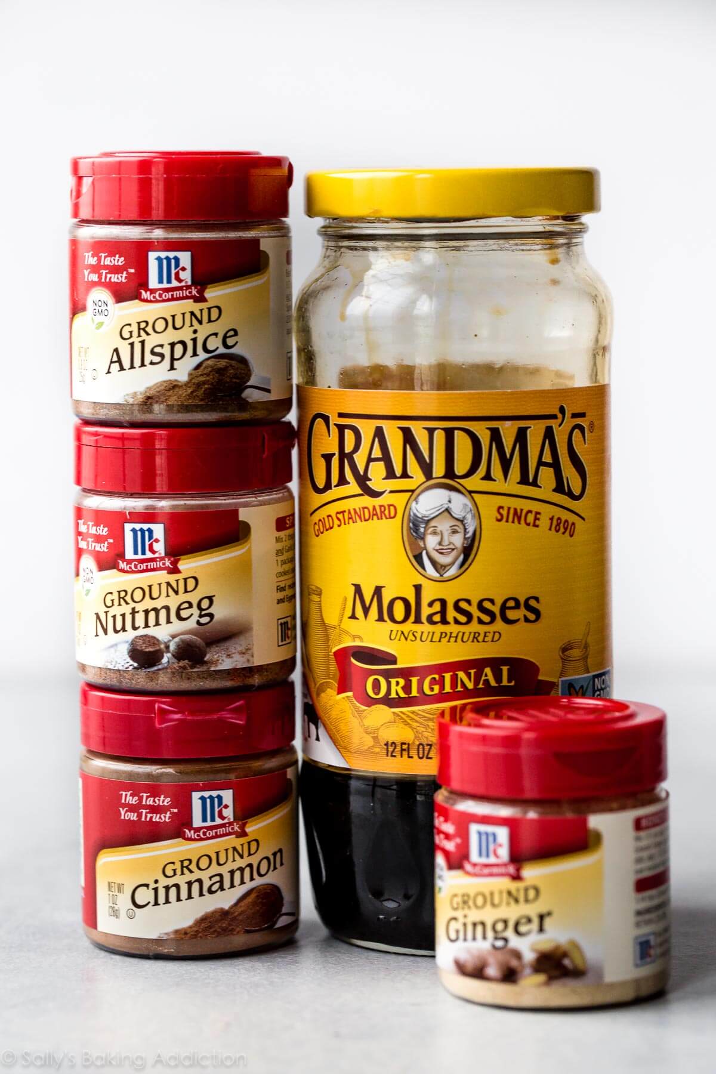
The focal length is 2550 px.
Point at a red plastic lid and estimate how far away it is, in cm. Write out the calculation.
Location: (552, 749)
Edge pixels: (440, 751), (666, 744)
Span in the image = √((666 - 440)² + (751 - 744)²) = 226 px
Actual span ≈ 4.7 cm
Depth = focal length · actual span / span in the image = 2550 · 4.7 / 226 = 53.0 cm
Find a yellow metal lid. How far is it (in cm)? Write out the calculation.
Location: (454, 193)
Edge pixels: (306, 196), (598, 191)
Span in the image = √((598 - 306)² + (196 - 191)²) = 292 px
Actual span ≈ 6.4 cm
Depth = focal length · actual span / span in the image = 2550 · 6.4 / 292 = 55.9 cm
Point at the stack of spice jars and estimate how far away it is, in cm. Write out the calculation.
Location: (182, 550)
Edge pixels: (177, 158), (193, 953)
Span in the image = √((193 - 177)² + (953 - 158)²) = 795 px
Actual span ≈ 17.8 cm
Depth = focal length · actual span / span in the image = 2550 · 17.8 / 795 = 57.1 cm
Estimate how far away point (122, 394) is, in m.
0.564
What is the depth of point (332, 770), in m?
0.583
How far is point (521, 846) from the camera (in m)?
0.524
